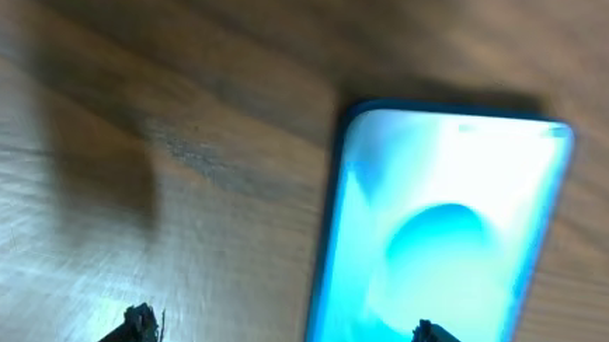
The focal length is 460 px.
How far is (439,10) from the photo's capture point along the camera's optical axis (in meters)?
0.127

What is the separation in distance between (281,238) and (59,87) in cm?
6.9

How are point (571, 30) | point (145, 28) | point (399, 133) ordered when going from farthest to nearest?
point (571, 30) > point (399, 133) > point (145, 28)

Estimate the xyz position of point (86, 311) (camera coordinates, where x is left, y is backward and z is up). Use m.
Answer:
(0.058, -0.117, -0.038)

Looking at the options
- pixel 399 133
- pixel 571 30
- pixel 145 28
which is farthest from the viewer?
pixel 571 30

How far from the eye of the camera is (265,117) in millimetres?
119

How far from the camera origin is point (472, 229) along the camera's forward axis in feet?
0.466

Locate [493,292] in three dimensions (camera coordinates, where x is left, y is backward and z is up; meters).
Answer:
(-0.063, -0.153, -0.041)

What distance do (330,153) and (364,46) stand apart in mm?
30

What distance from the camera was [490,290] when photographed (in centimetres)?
15.3

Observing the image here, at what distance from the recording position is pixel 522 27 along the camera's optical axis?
13.8 cm

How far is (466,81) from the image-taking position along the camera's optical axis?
0.137m

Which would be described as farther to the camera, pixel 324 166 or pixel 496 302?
pixel 496 302

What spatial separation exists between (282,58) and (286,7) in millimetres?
12

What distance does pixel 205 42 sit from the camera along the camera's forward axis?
0.108 metres

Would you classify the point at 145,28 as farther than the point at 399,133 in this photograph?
No

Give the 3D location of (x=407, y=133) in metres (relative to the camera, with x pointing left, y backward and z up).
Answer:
(-0.028, -0.125, 0.010)

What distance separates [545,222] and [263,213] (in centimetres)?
10.5

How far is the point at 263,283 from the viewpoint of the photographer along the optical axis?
133mm

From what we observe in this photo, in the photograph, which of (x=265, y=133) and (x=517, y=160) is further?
(x=517, y=160)

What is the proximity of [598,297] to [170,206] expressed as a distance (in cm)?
17.7

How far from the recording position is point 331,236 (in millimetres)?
130

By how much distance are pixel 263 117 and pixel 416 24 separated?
49mm
